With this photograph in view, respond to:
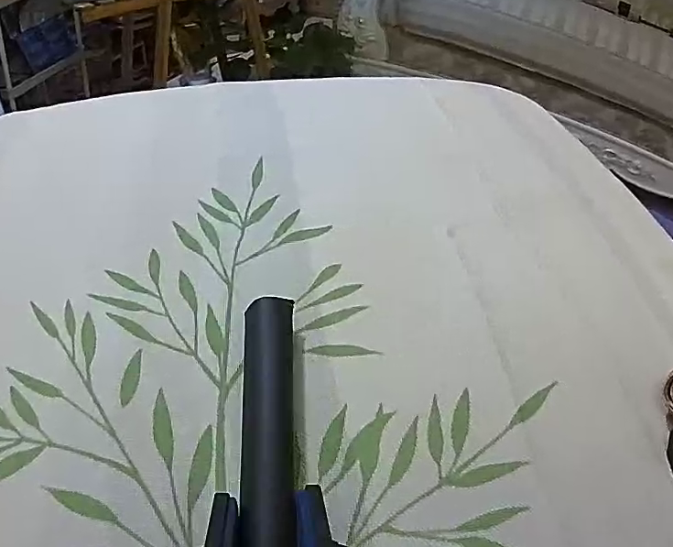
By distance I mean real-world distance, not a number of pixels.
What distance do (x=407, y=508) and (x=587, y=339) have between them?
0.290ft

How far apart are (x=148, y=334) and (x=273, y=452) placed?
0.191 feet

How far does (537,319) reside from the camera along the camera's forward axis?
0.177 meters

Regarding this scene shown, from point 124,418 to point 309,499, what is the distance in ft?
0.194

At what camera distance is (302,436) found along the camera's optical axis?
138mm

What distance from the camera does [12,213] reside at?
0.205 m

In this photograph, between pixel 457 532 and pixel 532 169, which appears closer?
pixel 457 532

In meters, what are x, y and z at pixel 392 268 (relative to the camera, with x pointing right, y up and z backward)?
(0.019, 0.002, -0.190)

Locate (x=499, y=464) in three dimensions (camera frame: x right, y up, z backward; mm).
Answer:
(43, -48, -135)

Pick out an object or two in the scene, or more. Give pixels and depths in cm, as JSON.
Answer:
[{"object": "leaf-patterned cloth", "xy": [441, 233], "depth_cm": 20.8}, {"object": "black tube", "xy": [265, 417], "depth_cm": 13.3}]

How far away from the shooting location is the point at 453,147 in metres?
0.261

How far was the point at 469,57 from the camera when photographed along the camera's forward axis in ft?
4.869

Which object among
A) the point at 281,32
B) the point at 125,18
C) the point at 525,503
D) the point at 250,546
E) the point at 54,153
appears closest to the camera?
the point at 250,546

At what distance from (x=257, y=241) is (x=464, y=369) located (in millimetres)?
84

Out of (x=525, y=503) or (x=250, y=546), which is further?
(x=525, y=503)

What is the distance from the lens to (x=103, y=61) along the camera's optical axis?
1.396m

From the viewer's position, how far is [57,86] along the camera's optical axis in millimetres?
1330

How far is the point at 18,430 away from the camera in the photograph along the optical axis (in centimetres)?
13.0
